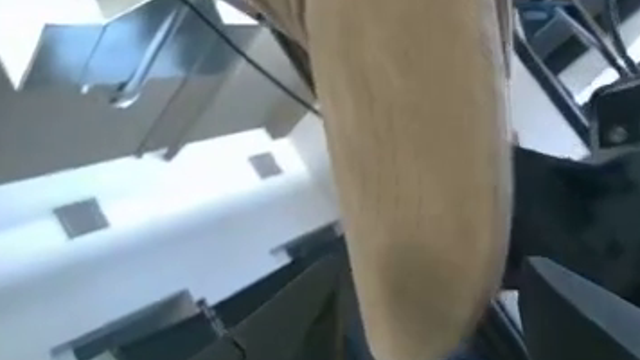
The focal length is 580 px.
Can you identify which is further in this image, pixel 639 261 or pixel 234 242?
pixel 234 242

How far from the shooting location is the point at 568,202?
0.625 feet

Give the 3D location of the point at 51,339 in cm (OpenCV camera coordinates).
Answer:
(-141.0, 84.5, 325.0)

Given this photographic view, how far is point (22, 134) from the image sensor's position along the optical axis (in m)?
3.279

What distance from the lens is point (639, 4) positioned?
11.235 ft

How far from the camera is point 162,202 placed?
3.857m

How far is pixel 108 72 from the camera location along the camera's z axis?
3.076m

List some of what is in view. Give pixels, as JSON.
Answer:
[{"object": "tan hat", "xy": [408, 103]}]

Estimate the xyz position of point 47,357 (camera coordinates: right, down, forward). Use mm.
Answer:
(-1408, 927, 3201)

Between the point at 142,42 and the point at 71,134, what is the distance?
0.798m

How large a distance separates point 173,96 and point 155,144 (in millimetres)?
446

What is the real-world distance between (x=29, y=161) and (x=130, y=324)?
1079mm

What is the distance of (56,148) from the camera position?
3505mm

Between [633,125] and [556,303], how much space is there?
14.9 cm

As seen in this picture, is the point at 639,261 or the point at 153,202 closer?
the point at 639,261

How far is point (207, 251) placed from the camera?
3.822 meters

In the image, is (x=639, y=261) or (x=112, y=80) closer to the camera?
(x=639, y=261)

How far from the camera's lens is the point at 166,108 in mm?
3681
